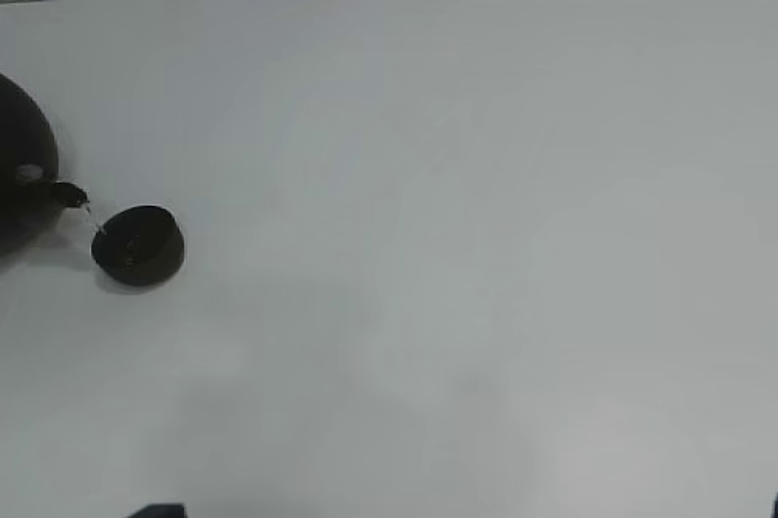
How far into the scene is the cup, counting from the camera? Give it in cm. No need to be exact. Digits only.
42
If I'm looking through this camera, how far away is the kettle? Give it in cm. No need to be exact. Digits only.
41
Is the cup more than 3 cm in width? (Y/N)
Y
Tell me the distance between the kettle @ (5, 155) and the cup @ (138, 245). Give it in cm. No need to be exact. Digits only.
8
